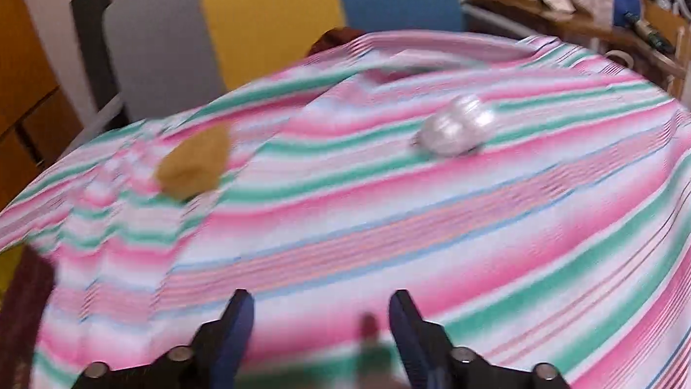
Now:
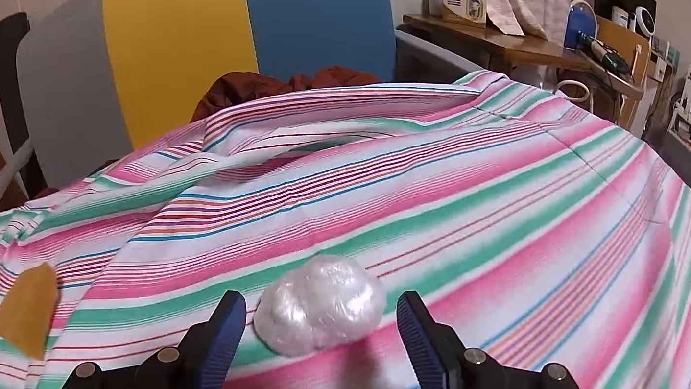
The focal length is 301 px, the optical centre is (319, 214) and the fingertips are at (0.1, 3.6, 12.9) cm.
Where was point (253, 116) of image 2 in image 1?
[382, 43]
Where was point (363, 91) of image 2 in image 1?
[452, 37]
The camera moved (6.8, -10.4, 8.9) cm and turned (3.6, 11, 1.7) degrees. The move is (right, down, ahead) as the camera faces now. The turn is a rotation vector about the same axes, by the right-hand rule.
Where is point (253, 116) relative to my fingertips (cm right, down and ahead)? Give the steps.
Match in image 1: (382, 43)
Lens distortion: too large to triangulate
Estimated depth ~ 25.0 cm
Right of the camera ~ -5.8 cm
Down from the camera ~ -8.6 cm
Offset = (right, down, depth) - fingertips = (-5.8, -8.6, 25.0) - (0.1, 3.6, 12.9) = (-5.9, -12.2, 12.1) cm
Would closing now pinch that exact spot? no
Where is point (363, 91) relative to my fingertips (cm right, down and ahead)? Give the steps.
Match in image 1: (452, 37)
Lens distortion: too large to triangulate
Estimated depth ~ 30.0 cm
Right of the camera ~ 4.6 cm
Down from the camera ~ -13.2 cm
Offset = (right, down, depth) - fingertips = (4.6, -13.2, 30.0) - (0.1, 3.6, 12.9) = (4.5, -16.8, 17.1) cm
Would closing now pinch that exact spot? no
